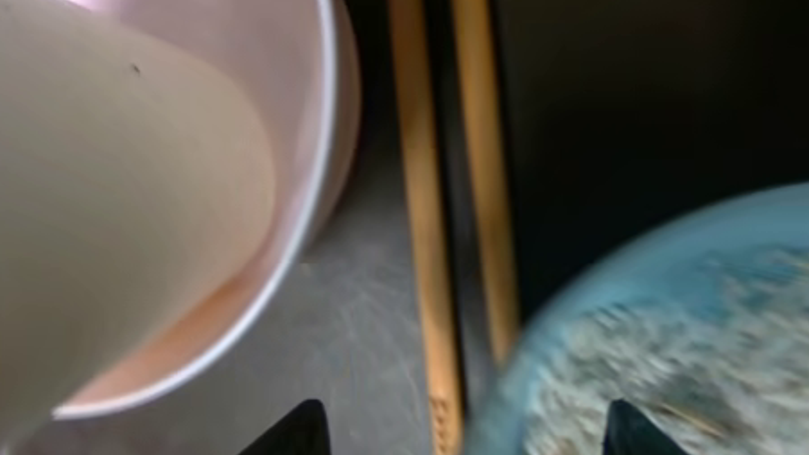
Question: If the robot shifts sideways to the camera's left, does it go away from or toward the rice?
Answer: Away from.

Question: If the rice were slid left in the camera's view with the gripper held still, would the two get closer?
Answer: Yes.

